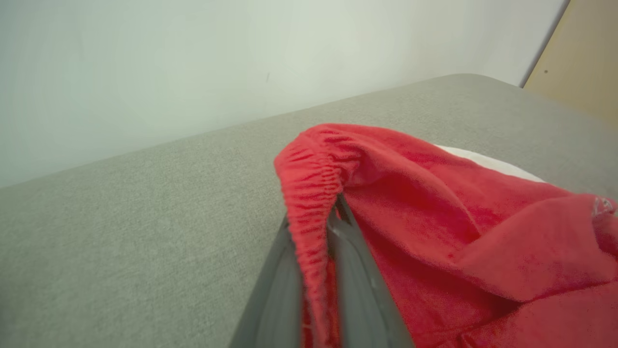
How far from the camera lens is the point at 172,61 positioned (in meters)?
0.391

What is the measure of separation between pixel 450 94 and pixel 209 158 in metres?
0.435

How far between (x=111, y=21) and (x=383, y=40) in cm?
54.4

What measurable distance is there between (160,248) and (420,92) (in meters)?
0.469

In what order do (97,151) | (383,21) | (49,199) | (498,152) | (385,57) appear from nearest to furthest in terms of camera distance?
(49,199) → (498,152) → (97,151) → (383,21) → (385,57)

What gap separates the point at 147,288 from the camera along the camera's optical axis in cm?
15.1

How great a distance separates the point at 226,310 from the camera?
0.143m

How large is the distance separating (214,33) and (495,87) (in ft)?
1.863

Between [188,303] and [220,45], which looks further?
[220,45]

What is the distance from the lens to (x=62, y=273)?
15.8 cm

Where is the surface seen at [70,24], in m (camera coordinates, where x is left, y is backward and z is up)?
(0.327, -0.305, 0.196)

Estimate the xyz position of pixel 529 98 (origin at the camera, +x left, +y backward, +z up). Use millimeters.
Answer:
(-441, -452, 135)

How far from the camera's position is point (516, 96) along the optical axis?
0.455 meters

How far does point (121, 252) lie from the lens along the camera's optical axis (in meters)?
0.171

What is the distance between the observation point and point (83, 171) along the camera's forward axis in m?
0.252

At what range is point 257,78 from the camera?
1.573ft

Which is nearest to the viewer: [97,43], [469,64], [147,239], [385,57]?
[147,239]

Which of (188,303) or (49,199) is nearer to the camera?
(188,303)

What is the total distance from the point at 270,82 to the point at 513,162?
1.409ft

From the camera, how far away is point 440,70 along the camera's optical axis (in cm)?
74.8

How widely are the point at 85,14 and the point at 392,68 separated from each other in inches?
25.23

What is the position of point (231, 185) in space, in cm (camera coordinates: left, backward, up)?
(7.3, -22.6, -1.8)

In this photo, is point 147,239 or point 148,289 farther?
point 147,239
